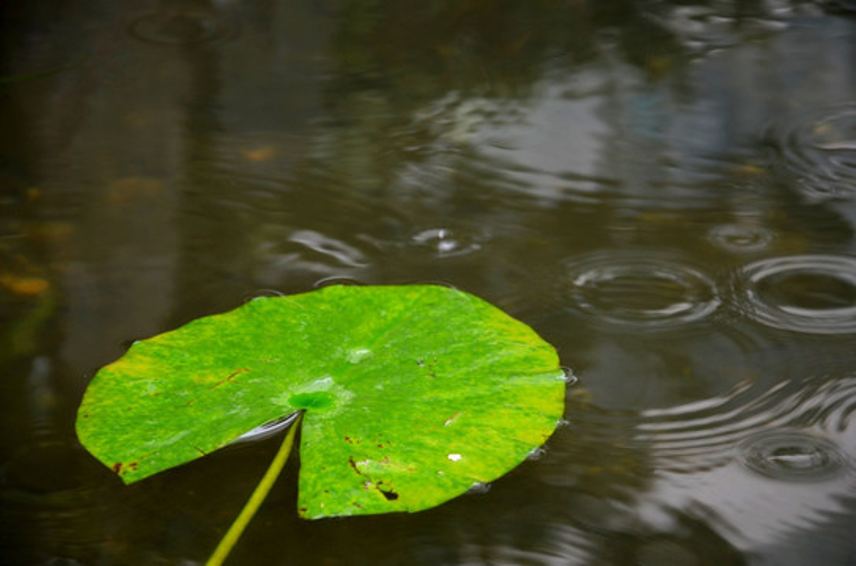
[request] How long do you think the green lotus leaf is (centimetres)? Tell me briefly.
[reply] I'd put the green lotus leaf at 19.0 centimeters.
